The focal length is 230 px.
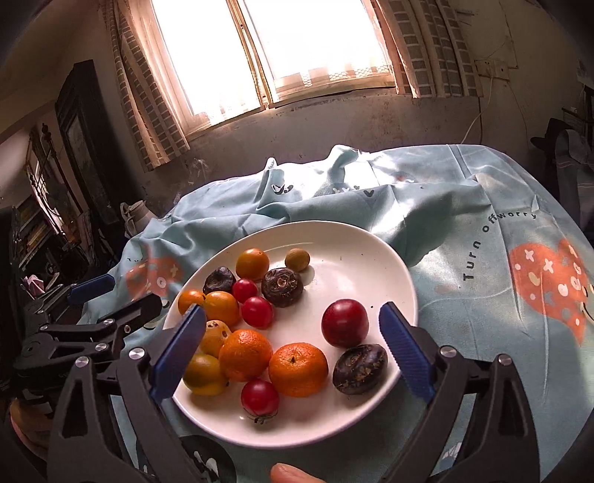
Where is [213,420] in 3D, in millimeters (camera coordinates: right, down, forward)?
(-63, 139, 130)

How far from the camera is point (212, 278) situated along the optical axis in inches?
10.18

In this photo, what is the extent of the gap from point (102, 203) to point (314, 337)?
5.833 feet

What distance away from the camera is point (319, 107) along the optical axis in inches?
32.16

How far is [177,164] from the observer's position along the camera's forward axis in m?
1.14

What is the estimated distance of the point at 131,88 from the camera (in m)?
0.72

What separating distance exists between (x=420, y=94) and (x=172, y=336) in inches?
31.00

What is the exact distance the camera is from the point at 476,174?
26.6cm

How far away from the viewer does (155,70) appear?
2.410 feet

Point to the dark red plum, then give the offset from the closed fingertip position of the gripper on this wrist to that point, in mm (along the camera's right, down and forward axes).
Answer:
(345, 322), offset (37, 23, 29)

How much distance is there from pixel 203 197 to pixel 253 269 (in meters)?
0.40

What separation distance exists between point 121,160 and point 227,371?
164.3cm

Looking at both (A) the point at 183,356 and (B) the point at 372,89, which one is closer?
(A) the point at 183,356

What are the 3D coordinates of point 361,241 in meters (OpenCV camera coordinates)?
(0.073, -0.001, 0.242)

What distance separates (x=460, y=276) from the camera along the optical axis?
0.18 m

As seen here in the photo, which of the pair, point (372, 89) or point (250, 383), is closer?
point (250, 383)

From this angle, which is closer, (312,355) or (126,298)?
(312,355)

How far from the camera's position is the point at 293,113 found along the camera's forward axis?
857 millimetres
